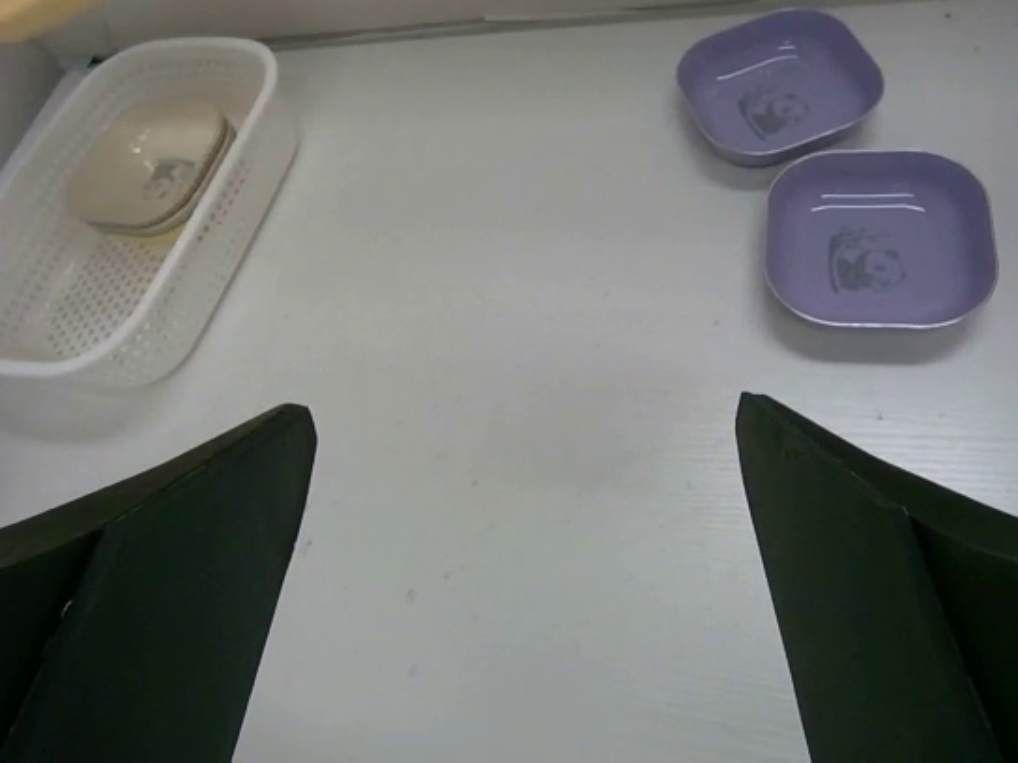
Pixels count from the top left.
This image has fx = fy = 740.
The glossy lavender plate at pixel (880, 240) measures 142 mm across.
